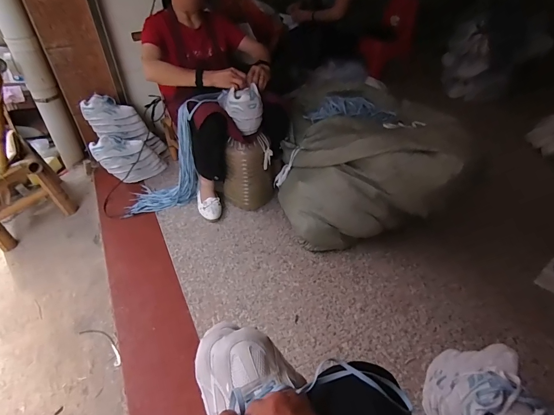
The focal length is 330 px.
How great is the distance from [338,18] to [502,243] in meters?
1.677

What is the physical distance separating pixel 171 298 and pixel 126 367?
231mm

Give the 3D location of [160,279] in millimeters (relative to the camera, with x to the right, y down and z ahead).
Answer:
(-402, 249, 1138)

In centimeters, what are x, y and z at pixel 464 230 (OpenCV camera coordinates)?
(69.3, 8.5, 120.0)

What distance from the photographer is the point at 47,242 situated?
4.347ft

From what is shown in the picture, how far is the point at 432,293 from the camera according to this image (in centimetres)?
108.0

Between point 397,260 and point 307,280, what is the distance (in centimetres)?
34.7

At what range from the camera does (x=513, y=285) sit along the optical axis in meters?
1.101

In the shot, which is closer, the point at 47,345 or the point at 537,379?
the point at 537,379

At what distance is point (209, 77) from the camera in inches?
44.93

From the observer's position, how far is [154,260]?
47.07 inches

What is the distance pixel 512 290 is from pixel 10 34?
208.4 centimetres

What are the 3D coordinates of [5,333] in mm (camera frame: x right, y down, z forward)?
(-865, 402, 1061)

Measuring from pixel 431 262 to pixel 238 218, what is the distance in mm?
761

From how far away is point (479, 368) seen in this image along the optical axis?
68.2 centimetres

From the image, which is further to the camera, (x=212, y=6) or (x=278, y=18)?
(x=278, y=18)

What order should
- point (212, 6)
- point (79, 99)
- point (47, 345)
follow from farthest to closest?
point (212, 6)
point (79, 99)
point (47, 345)

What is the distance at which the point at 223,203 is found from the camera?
143.4 centimetres

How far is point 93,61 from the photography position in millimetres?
1443

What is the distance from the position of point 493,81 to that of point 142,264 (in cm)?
233.0

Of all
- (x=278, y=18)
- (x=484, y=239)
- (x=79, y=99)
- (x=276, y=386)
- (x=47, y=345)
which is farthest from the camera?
(x=278, y=18)

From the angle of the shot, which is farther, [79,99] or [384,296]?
[79,99]

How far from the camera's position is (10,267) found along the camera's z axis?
49.15 inches
